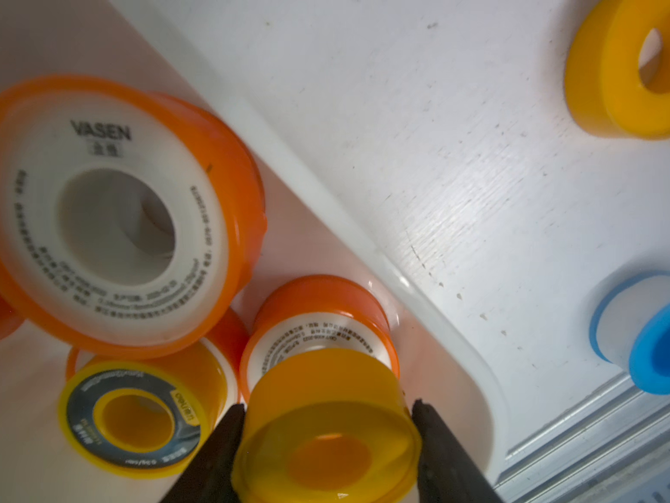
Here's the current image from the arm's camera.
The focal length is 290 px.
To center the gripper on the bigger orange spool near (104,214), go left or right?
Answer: left
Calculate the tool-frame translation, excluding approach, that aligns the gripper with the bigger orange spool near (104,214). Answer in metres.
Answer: left by 0.073 m; up by 0.058 m
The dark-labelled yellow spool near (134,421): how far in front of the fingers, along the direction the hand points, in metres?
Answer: 0.012 m
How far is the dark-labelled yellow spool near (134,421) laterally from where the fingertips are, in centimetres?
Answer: left by 8.3 cm
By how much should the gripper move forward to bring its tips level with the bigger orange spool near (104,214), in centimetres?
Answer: 2.2 cm
